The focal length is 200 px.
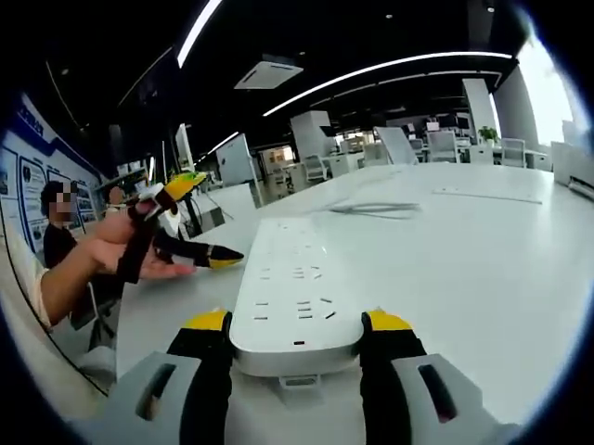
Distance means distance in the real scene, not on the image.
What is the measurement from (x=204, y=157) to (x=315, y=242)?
5.59 meters

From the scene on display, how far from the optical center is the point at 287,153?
5322 millimetres

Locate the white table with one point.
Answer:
(483, 269)

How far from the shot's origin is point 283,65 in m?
2.33

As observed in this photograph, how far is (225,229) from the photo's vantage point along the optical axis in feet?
1.51

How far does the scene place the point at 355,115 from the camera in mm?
5149

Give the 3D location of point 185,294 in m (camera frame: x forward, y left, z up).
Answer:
(0.209, 0.142, -0.088)

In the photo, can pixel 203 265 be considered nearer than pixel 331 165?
Yes

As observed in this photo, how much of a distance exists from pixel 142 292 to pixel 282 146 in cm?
560.4

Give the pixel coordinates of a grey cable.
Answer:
(376, 208)

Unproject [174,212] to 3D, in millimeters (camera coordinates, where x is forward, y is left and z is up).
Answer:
(267, 192, 20)

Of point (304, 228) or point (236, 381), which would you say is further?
point (304, 228)

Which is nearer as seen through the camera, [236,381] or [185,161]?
[236,381]

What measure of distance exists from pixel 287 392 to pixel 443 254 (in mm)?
194

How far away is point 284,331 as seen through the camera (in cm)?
8.8

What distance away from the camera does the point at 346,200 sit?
0.45 metres

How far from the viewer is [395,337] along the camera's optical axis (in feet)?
0.23

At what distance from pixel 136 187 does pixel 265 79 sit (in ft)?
11.93

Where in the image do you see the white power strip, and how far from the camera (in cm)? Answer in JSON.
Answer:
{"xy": [295, 287], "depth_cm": 12.5}

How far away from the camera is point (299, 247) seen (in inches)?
7.29
